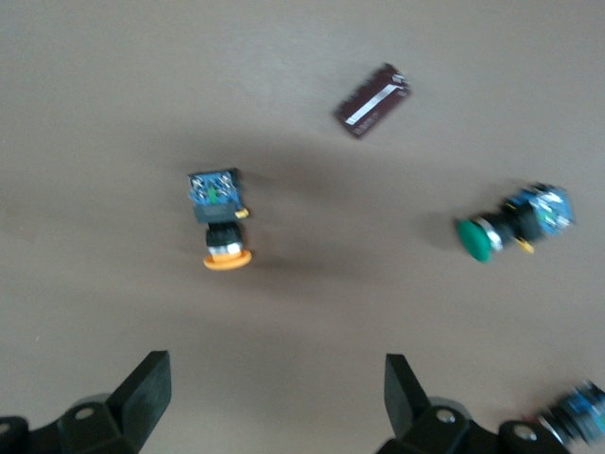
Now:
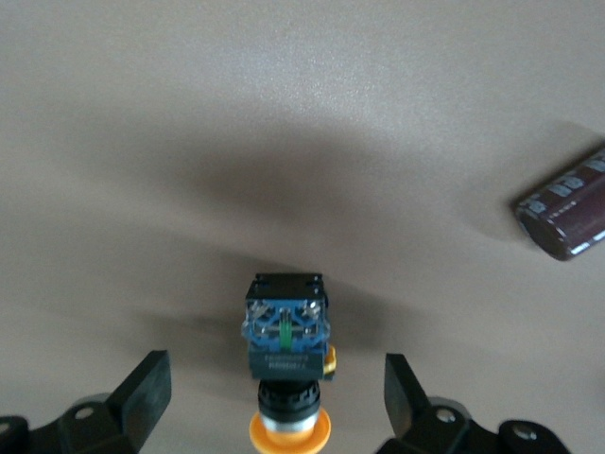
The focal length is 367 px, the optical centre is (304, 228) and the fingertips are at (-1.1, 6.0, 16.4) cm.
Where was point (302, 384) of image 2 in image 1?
[226, 224]
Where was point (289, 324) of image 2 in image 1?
[213, 188]
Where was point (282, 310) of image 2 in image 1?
[207, 181]
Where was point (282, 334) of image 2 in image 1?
[210, 195]
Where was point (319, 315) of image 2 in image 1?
[229, 182]
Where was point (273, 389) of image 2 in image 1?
[211, 228]
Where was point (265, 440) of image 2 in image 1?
[211, 262]
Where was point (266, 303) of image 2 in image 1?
[198, 177]
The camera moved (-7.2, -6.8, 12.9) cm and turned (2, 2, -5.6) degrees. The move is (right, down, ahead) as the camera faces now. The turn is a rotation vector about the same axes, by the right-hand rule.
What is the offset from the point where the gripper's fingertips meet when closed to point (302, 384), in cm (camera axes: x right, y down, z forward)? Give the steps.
Match in image 1: (226, 224)
Lens distortion: small
With the camera's turn undone = (226, 224) rotated by (-2, -2, 5.6) degrees = (213, 229)
Disparity in y = 229 − 384 = -155 px
Pixels from centre = 229 − 228 = 1 px
Depth = (focal length × move down − pixels from centre × move ahead) / disparity = (367 × (-6.8) − 1 × 12.9) / (-155) = (-2495.6 − 12.9) / (-155) = -2508.5 / (-155) = 16.2 cm
Right of the camera = (x − centre x) × depth / focal length = (302 − 304) × 16.2 / 367 = -0.1 cm
Down from the camera = (y − centre y) × depth / focal length = (384 − 228) × 16.2 / 367 = 6.9 cm
From the fingertips = (right, down, depth) − fingertips = (-0.1, 6.9, 16.2) − (-1.1, 6.0, 16.4) = (1.0, 0.9, -0.2) cm
If I closed now, would that point be between the fingertips? yes
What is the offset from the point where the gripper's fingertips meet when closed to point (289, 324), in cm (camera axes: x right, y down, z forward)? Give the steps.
Match in image 1: (213, 188)
Lens distortion: small
With the camera's turn undone = (213, 188) rotated by (-2, -2, 5.6) degrees = (203, 191)
Disparity in y = 191 − 324 = -133 px
Pixels from centre = 191 − 228 = -37 px
Depth = (focal length × move down − pixels from centre × move ahead) / disparity = (367 × (-6.8) − (-37) × 12.9) / (-133) = (-2495.6 − (-477.3)) / (-133) = -2018.3 / (-133) = 15.2 cm
Right of the camera = (x − centre x) × depth / focal length = (289 − 304) × 15.2 / 367 = -0.6 cm
Down from the camera = (y − centre y) × depth / focal length = (324 − 228) × 15.2 / 367 = 4.0 cm
From the fingertips = (right, down, depth) − fingertips = (-0.6, 4.0, 15.2) − (-1.1, 6.0, 16.4) = (0.5, -2.0, -1.2) cm
If I closed now, would that point be between the fingertips? no
